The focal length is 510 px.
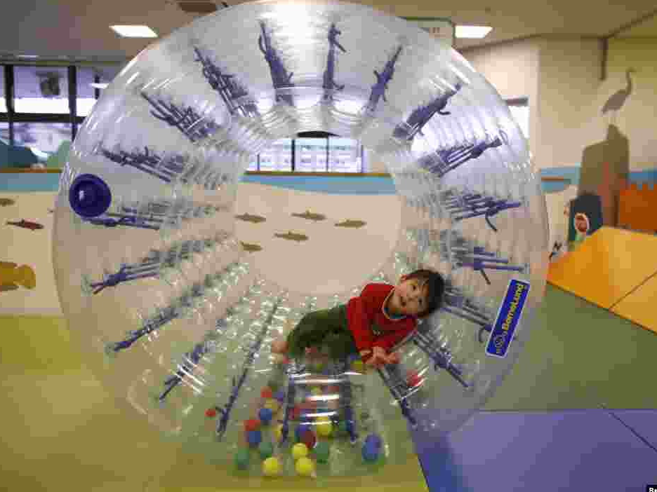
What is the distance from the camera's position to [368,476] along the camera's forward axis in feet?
5.50

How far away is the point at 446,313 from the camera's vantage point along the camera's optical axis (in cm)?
179

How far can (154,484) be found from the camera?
5.28 feet

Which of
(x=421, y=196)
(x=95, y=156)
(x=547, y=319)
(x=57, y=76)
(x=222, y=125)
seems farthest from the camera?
(x=57, y=76)

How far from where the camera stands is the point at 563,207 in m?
4.74

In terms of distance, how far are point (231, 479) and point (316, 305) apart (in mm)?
1099

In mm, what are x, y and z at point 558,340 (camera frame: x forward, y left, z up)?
(3035, -1342, -552)

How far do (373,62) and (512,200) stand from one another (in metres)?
0.61

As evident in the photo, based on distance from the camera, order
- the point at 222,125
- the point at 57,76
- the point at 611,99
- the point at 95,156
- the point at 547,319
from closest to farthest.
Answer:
the point at 95,156
the point at 222,125
the point at 547,319
the point at 611,99
the point at 57,76

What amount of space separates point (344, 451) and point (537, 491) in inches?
23.9

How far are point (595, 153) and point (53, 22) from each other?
7.05m

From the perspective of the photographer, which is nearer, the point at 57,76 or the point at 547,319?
the point at 547,319

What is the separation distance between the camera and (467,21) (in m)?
5.88

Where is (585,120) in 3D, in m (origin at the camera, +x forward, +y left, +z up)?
(6.72, -3.31, 1.63)

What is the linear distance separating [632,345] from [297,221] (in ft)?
7.25

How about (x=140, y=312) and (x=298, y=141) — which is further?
(x=298, y=141)

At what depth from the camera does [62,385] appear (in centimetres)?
236

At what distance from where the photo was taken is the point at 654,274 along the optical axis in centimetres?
354

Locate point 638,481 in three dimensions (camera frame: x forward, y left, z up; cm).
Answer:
(166, -99, -75)

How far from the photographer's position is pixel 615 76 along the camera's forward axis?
670 cm

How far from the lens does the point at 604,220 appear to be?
699 centimetres

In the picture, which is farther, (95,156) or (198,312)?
(198,312)

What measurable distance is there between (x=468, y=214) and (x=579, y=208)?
4233mm
